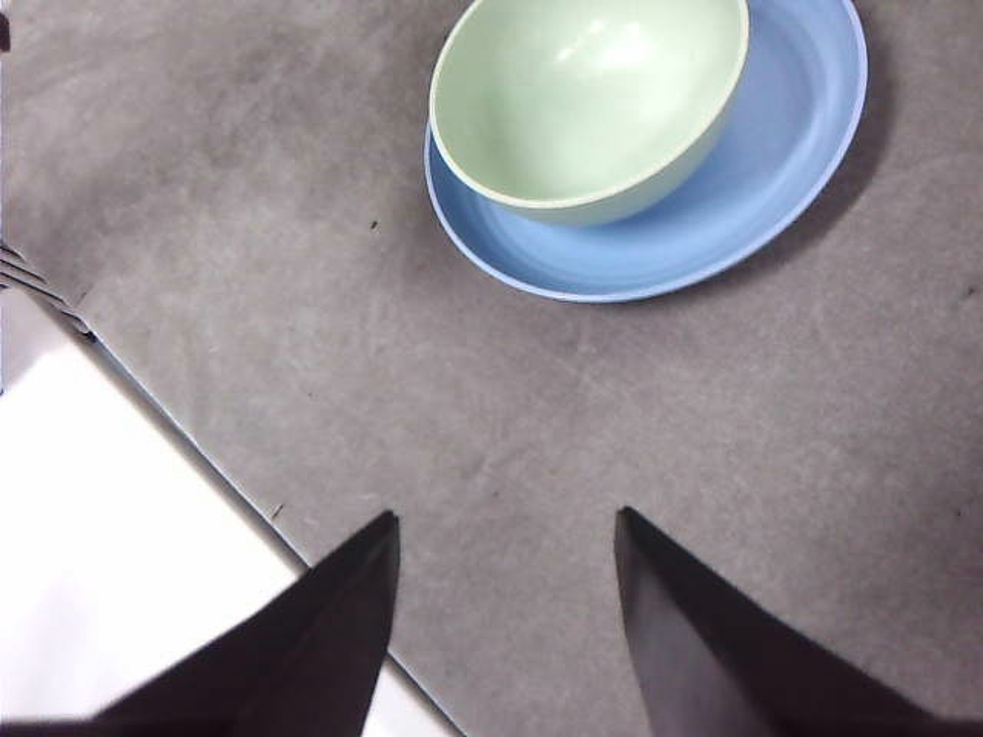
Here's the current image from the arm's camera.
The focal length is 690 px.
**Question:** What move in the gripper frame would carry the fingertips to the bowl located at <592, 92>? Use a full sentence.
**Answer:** In the end effector's own frame, reaching the bowl located at <592, 92> takes a move of 44 millimeters right, 74 millimeters up and 269 millimeters forward.

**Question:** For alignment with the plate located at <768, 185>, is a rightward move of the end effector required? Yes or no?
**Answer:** yes

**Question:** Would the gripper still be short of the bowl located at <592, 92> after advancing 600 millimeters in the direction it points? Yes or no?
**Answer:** no

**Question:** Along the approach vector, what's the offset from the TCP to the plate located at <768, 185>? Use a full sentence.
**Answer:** Along the tool axis, the plate located at <768, 185> sits beyond the tool tip by 199 millimeters.

